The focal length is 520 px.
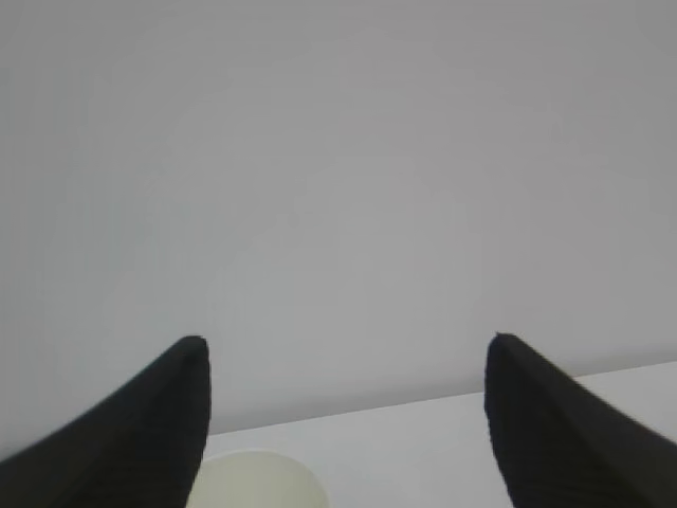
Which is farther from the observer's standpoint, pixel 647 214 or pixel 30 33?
pixel 647 214

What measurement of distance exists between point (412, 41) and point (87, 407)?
388mm

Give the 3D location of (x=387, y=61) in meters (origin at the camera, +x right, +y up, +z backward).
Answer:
(0.036, 0.129, -0.384)

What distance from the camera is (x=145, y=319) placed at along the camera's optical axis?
41.6 centimetres

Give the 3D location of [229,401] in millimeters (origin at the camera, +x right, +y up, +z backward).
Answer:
(-97, -145, -461)

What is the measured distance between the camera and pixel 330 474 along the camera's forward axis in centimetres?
39.8

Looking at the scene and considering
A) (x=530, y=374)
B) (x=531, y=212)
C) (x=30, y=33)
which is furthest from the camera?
(x=531, y=212)

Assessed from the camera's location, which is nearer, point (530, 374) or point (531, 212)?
point (530, 374)

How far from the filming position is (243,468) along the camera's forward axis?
264mm

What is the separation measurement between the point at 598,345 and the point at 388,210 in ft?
0.923

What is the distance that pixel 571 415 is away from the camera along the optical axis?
8.3 centimetres

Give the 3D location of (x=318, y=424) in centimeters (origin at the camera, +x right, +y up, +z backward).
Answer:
(-1.7, -16.3, -45.3)

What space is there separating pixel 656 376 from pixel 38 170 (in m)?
0.571

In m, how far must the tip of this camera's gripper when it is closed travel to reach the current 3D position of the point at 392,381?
0.391

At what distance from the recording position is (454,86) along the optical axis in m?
0.402

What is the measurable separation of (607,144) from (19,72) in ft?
1.477

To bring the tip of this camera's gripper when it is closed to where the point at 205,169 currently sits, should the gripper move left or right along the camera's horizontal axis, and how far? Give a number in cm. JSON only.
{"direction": "left", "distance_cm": 10.0}

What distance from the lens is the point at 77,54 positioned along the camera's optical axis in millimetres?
341

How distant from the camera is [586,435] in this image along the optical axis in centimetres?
7.8

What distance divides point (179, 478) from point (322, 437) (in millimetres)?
358

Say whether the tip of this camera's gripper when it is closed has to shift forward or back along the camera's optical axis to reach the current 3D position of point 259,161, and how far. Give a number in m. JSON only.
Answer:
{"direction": "forward", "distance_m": 0.270}

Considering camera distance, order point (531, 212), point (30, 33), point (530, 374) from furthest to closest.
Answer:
point (531, 212), point (30, 33), point (530, 374)

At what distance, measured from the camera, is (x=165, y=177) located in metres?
0.379

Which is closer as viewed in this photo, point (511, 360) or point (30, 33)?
point (511, 360)

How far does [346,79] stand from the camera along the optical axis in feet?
1.255

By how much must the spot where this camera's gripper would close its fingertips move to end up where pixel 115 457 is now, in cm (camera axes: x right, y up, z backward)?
(-3.4, 0.0, 4.6)
